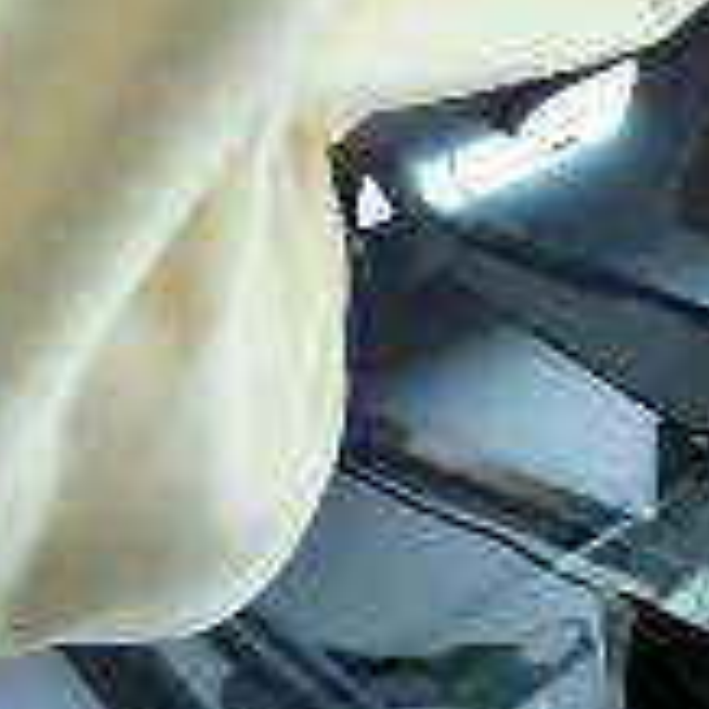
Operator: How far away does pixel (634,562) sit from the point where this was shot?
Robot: I'd say 520 mm.
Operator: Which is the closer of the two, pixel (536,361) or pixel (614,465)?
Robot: Pixel (536,361), I think.
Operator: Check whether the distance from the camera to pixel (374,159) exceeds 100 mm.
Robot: yes
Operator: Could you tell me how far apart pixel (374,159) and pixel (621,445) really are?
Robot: approx 192 mm
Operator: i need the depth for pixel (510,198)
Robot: Its depth is about 344 mm.
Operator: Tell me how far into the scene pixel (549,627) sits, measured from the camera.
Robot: It's 496 mm away.
